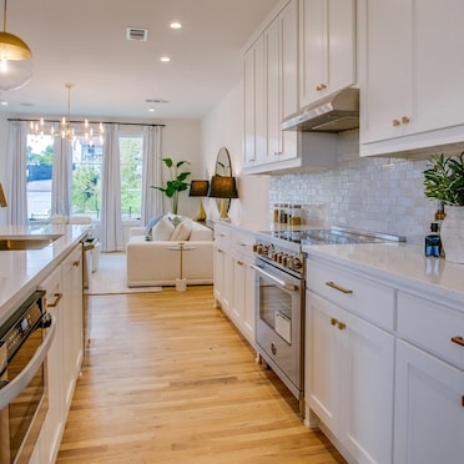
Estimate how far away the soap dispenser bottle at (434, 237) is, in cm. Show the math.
Opposite edges: (433, 222), (433, 257)
Actual size ≈ 15.4 cm
Apparent size = 257 - 222 = 35 px
Focal length ≈ 390 px
Depth = focal length · actual size / apparent size = 390 · 15.4 / 35 = 171.6 cm
